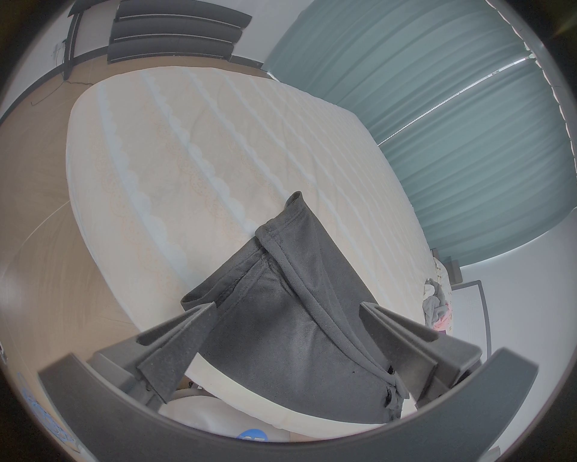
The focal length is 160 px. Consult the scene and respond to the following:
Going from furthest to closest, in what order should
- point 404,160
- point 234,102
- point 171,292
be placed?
point 404,160 → point 234,102 → point 171,292

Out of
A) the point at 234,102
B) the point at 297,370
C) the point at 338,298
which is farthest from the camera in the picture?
the point at 234,102

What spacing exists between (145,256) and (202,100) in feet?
0.803

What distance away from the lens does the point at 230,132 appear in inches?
7.82

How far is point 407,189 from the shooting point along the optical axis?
1.260m

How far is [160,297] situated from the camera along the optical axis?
97 millimetres

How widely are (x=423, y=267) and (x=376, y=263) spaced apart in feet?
2.300

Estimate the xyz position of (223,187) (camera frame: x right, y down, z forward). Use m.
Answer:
(-0.072, -0.048, 0.164)

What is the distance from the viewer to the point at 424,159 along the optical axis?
1.032m

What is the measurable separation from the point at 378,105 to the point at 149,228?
1731 mm

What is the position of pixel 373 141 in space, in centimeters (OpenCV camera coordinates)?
(65.9, -69.0, 100.9)

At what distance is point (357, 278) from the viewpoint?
9.87 inches

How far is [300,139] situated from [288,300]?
316 millimetres

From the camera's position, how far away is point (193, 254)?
0.409 feet

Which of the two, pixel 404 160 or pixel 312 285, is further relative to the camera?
pixel 404 160

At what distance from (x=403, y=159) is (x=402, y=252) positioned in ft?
3.879

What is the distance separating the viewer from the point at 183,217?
0.129 m

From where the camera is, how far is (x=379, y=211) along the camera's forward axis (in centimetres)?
44.4

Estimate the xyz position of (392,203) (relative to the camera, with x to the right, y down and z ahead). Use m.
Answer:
(0.465, -0.123, 0.610)

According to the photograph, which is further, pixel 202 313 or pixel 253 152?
pixel 253 152

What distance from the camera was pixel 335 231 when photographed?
26.3cm

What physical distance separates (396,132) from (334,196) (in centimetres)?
141.9
